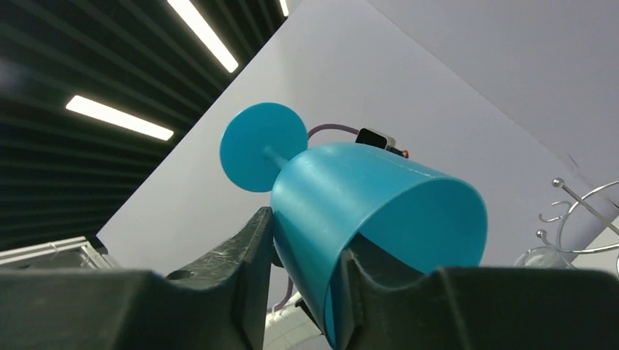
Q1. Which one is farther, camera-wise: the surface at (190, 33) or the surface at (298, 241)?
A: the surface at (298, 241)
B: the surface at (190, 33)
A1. B

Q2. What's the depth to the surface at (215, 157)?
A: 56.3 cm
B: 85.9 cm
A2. B

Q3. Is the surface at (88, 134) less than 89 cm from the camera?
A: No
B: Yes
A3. A

